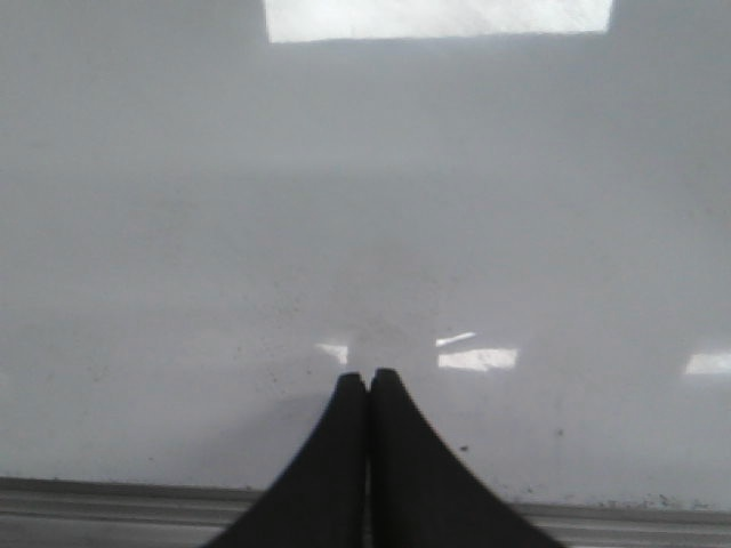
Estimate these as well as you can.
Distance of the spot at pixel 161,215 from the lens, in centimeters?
I'd estimate 14.7 centimeters.
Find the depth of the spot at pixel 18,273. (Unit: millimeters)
Roughly 147 millimeters.
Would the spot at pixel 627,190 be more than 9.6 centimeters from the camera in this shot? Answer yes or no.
yes
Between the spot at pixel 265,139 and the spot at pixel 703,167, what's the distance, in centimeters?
I'd say 11.5 centimeters.
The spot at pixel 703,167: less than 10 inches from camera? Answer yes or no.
yes
